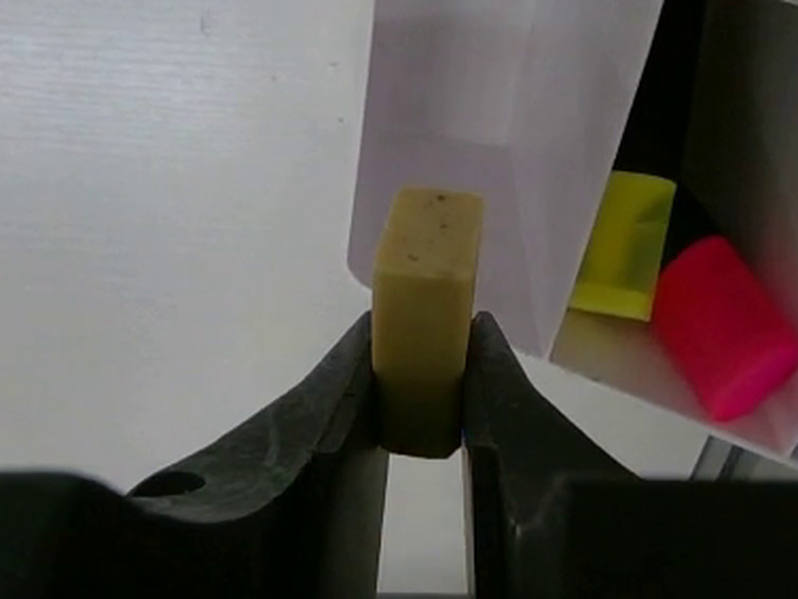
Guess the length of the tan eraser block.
~4.0 centimetres

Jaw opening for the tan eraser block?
~1.4 centimetres

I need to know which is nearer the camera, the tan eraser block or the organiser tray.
The tan eraser block

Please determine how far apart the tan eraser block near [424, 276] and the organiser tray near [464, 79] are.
~13.6 centimetres

